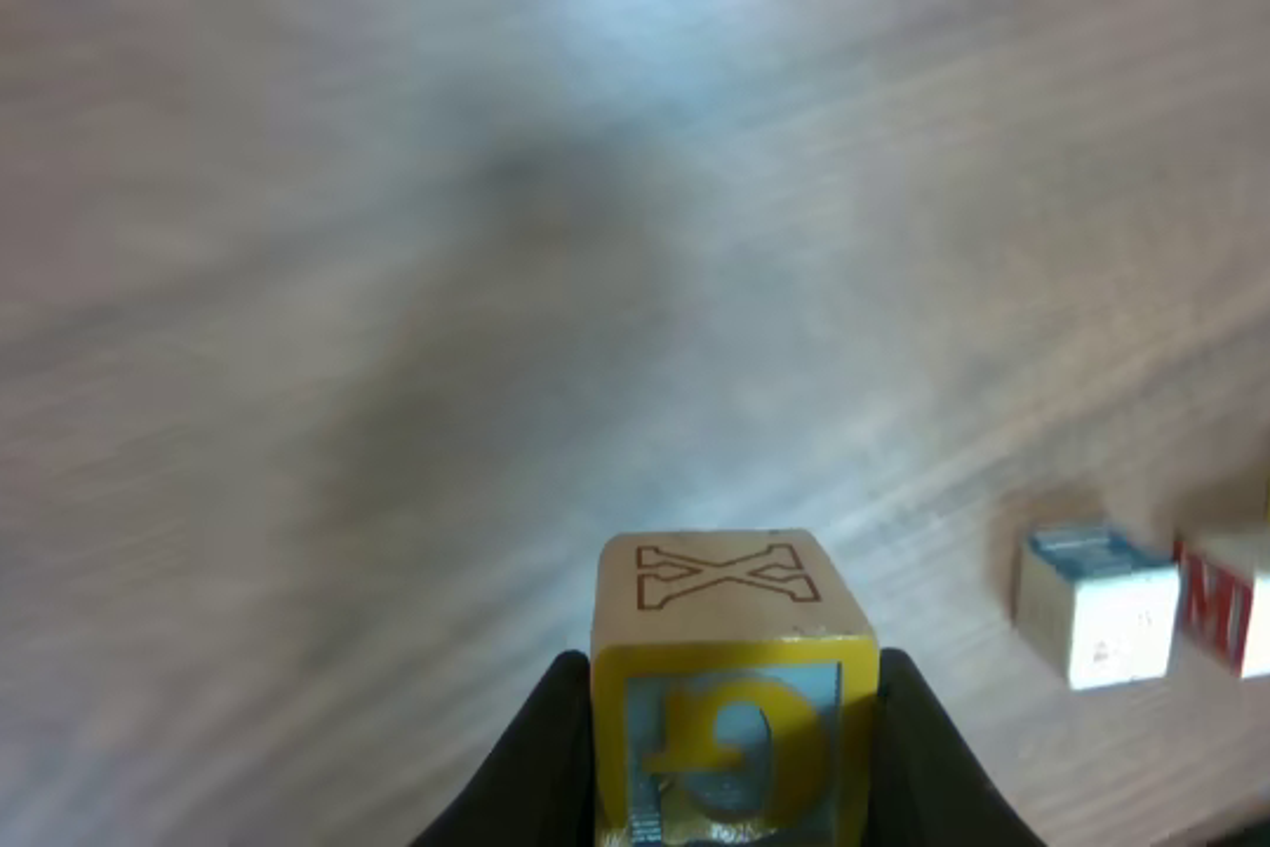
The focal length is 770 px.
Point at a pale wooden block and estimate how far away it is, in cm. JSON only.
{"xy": [1097, 596], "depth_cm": 19.2}
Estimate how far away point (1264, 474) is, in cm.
22.7
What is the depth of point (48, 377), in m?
0.17
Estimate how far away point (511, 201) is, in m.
0.17
